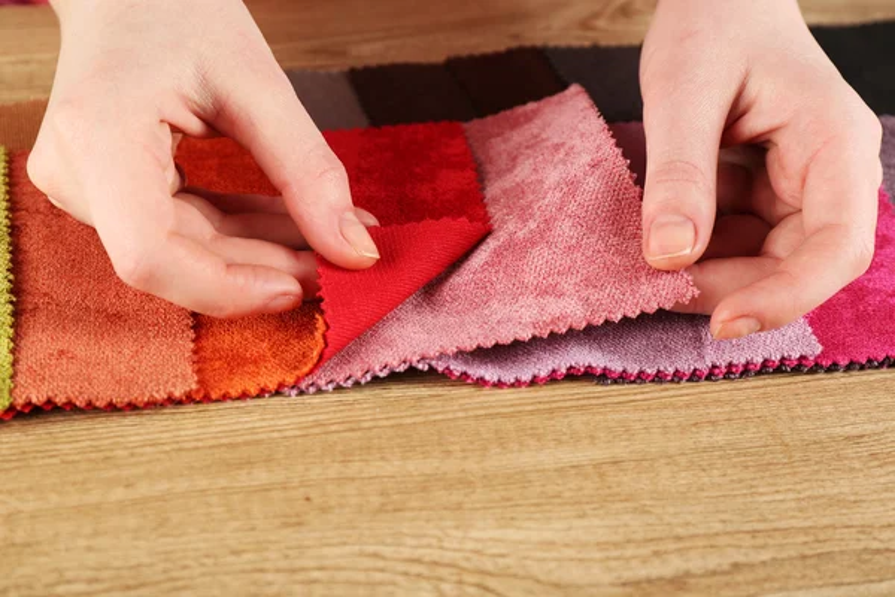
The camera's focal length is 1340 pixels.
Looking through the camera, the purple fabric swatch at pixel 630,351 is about 0.351m away.
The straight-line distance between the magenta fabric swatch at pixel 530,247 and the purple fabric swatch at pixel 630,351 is 0.038m.
